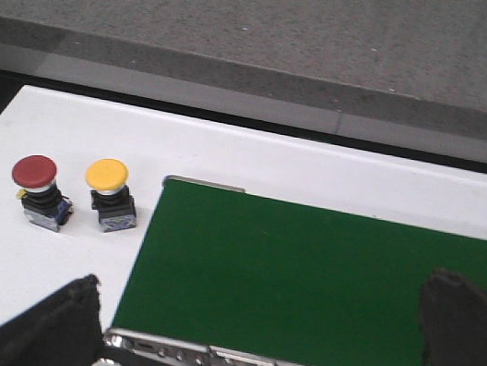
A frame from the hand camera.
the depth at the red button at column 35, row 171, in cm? Maybe 41.7 centimeters.
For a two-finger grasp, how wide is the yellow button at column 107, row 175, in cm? About 3.7 centimeters.
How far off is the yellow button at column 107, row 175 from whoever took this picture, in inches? The camera is 16.6 inches from the yellow button at column 107, row 175.
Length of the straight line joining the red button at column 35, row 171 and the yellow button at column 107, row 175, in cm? About 6.3 centimeters.
